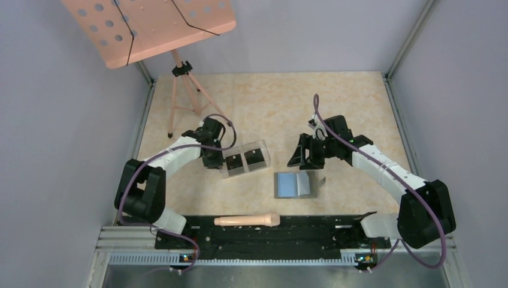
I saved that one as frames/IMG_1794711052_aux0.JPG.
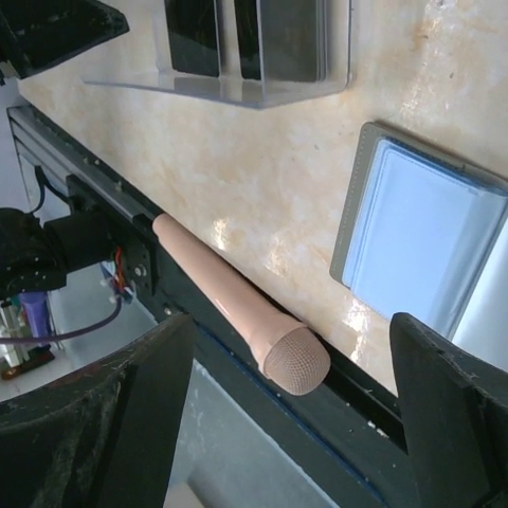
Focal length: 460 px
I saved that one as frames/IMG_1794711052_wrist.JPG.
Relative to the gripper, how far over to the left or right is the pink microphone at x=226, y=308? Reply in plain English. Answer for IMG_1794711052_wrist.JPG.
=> 59 millimeters to the left to line up with the pink microphone at x=226, y=308.
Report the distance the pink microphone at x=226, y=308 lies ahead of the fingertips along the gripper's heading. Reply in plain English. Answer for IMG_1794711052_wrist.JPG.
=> About 128 millimeters along the axis.
